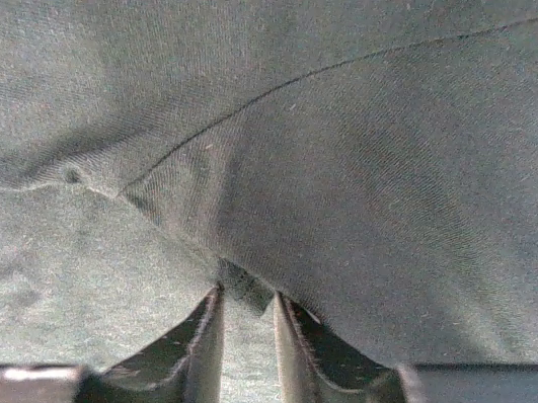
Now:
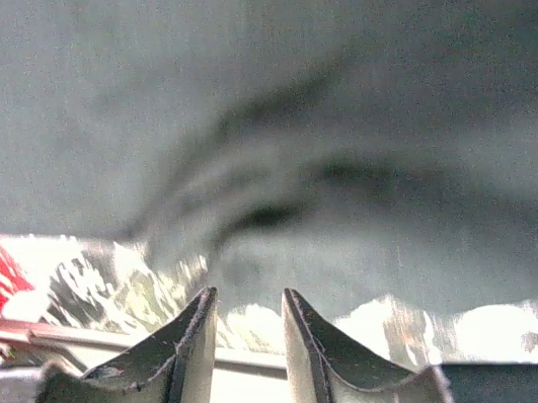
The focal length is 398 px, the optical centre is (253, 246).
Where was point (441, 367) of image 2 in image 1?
on the gripper
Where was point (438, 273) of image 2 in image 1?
out of view
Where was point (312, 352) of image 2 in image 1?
on the gripper
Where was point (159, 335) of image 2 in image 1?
on the gripper
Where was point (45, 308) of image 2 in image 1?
out of view
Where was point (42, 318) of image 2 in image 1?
out of view
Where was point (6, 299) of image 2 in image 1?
out of view
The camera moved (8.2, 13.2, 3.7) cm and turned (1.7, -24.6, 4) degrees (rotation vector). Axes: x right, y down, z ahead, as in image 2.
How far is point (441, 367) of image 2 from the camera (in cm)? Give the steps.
Same point in image 1: it moves with the camera, so can't triangulate
Depth by eye ≈ 3.5 cm
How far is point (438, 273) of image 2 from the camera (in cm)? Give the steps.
Same point in image 1: out of view, so can't triangulate
Depth by eye ≈ 18.3 cm
